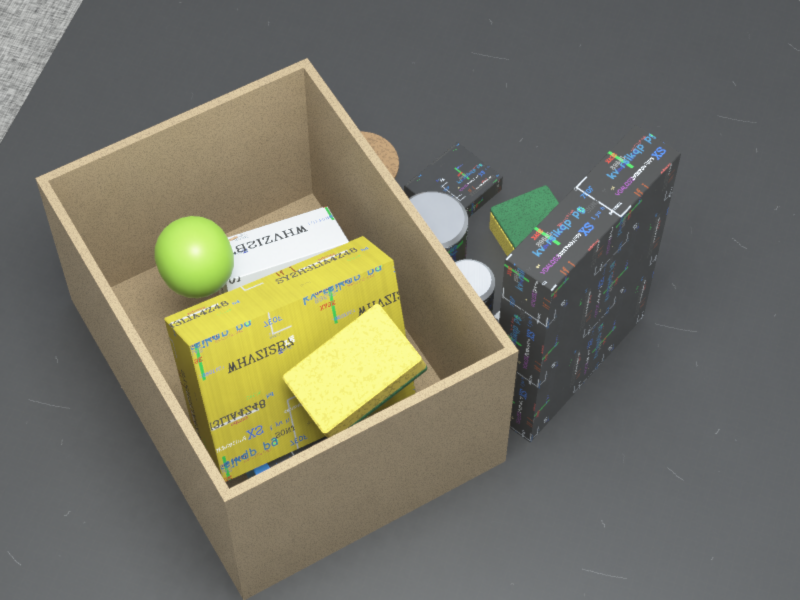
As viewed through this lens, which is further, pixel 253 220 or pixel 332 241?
pixel 253 220

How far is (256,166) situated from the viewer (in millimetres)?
1831

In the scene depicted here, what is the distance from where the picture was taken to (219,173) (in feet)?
5.925

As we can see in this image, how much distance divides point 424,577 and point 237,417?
246mm

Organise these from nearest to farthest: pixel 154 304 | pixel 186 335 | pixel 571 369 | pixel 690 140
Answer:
pixel 186 335 → pixel 571 369 → pixel 154 304 → pixel 690 140

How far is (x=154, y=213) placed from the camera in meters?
1.799

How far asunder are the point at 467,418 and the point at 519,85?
540mm

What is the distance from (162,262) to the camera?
1.670m

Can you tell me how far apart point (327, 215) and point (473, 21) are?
41.4 centimetres

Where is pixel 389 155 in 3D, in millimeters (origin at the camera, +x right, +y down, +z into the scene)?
(-12, -164, 1954)

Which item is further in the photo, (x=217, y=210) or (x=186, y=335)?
(x=217, y=210)

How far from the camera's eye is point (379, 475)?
1.614 metres

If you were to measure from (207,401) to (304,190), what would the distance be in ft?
1.275

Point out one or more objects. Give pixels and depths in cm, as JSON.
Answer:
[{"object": "box", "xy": [458, 179], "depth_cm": 190.9}]

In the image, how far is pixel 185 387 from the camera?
163.9 centimetres

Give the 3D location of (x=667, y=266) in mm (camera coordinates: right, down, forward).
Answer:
(292, -37, 1879)

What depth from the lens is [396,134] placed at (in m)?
1.975

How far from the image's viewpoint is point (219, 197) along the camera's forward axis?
6.033 ft
